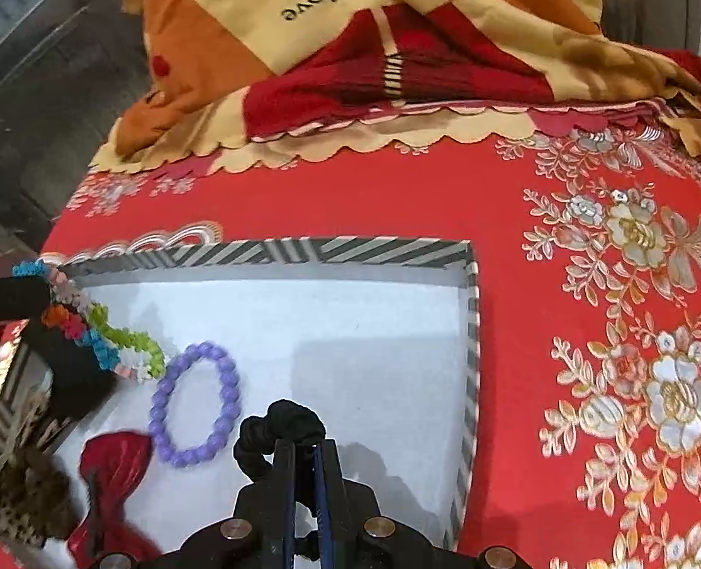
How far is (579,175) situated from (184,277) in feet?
0.953

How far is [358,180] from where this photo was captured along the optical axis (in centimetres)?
27.7

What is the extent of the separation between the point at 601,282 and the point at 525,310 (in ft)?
0.180

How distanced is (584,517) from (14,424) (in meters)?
0.394

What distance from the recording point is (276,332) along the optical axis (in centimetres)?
21.4

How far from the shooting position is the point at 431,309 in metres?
0.201

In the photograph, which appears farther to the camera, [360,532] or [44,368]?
[44,368]

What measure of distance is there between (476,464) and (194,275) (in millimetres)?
206

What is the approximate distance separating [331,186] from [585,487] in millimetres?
247

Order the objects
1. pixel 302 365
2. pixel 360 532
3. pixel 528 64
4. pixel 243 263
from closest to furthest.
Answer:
pixel 360 532 < pixel 302 365 < pixel 243 263 < pixel 528 64

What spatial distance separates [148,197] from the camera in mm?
348

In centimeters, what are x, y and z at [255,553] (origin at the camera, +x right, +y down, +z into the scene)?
(-1.8, 5.4, 6.3)

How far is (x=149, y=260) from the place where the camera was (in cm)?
24.0

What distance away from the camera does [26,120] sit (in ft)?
1.963

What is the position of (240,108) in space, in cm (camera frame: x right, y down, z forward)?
(-9.6, -17.0, 33.0)

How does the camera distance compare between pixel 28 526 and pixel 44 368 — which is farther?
pixel 44 368

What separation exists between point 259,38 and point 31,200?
955mm

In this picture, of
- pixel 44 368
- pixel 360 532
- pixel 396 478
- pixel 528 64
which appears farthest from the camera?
pixel 528 64

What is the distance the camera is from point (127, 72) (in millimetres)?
552

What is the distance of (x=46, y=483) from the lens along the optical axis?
17.1cm

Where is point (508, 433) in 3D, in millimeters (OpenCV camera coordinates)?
(76, 66, 161)

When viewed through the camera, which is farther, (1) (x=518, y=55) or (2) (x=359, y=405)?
(1) (x=518, y=55)

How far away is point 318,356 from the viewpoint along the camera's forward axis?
20.0 cm
